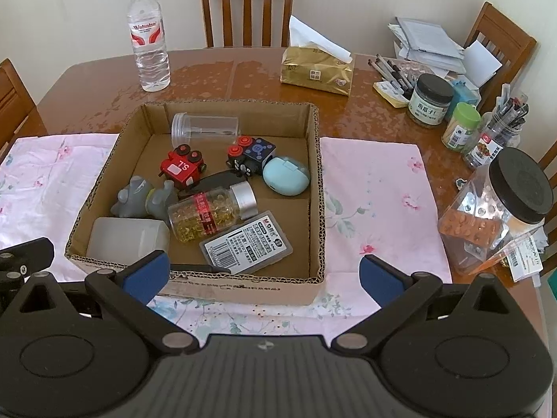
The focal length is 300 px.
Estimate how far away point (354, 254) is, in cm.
32.9
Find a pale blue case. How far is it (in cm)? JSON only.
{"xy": [286, 176], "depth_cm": 35.3}
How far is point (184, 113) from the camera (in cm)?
39.5
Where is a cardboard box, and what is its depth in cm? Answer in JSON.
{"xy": [315, 192], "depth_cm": 31.0}
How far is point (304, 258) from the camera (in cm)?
31.2
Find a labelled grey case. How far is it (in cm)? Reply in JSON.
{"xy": [246, 244], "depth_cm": 30.9}
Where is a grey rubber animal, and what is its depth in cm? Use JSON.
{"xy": [145, 198], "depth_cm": 30.9}
